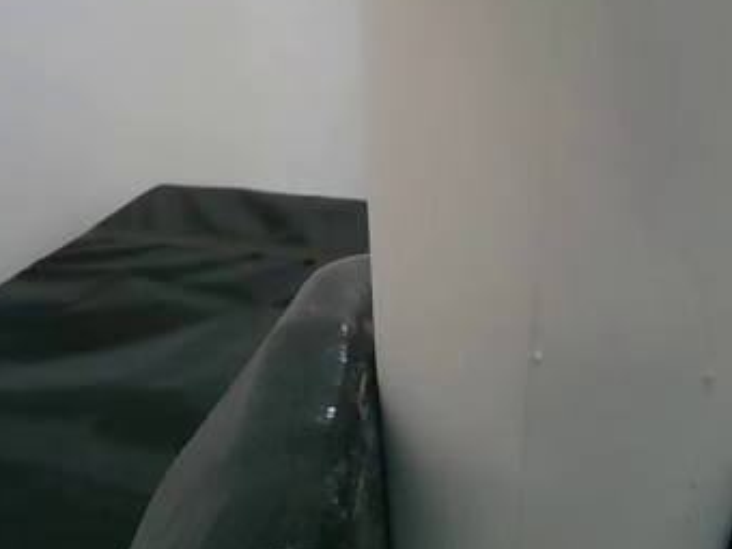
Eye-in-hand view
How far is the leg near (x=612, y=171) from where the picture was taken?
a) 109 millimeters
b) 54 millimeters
b)
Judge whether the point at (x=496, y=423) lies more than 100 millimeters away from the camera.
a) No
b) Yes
a)
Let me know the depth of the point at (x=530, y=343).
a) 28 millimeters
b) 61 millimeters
b)
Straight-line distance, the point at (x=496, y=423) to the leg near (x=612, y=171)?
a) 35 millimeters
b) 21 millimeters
b)
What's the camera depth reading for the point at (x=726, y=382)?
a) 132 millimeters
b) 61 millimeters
b)
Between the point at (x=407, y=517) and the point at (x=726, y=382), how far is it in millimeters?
29 millimeters
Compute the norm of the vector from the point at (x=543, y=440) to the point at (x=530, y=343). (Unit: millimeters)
8 millimeters
